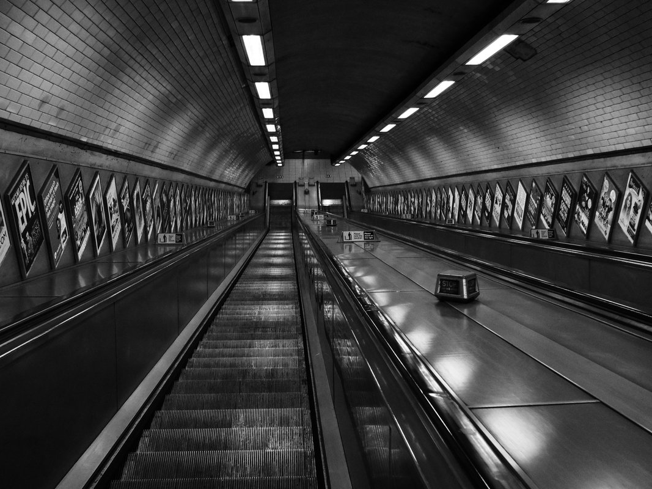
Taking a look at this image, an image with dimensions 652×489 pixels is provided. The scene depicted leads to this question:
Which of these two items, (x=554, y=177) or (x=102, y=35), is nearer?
(x=102, y=35)

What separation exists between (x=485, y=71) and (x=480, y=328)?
7504 millimetres

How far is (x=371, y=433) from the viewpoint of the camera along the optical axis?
1.97 metres

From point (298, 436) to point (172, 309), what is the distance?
9.52ft

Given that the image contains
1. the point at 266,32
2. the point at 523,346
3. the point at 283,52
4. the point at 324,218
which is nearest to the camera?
the point at 523,346

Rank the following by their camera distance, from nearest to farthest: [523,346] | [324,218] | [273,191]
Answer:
[523,346], [324,218], [273,191]

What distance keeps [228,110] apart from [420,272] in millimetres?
8272

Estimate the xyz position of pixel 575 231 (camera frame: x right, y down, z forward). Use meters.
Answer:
(4.88, -0.26, 9.42)

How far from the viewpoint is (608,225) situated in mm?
8415

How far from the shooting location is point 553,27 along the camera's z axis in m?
6.49

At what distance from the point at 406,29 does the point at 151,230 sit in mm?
6030

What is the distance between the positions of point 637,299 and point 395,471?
17.7ft

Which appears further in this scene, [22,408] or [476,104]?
[476,104]

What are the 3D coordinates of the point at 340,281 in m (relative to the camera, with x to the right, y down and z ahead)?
(0.11, 0.28, 3.68)

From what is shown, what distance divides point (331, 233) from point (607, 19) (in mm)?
5981

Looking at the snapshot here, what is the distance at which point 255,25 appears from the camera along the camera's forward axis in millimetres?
5555

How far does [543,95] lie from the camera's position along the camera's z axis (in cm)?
856

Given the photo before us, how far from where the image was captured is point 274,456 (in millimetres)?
3324

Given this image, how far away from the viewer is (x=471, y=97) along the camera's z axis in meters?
10.3

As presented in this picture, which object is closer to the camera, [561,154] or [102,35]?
[102,35]

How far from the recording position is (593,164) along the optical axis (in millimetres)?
8829

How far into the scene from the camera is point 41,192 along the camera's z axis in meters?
5.36

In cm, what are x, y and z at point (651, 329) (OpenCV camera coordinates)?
(163, 42, 241)
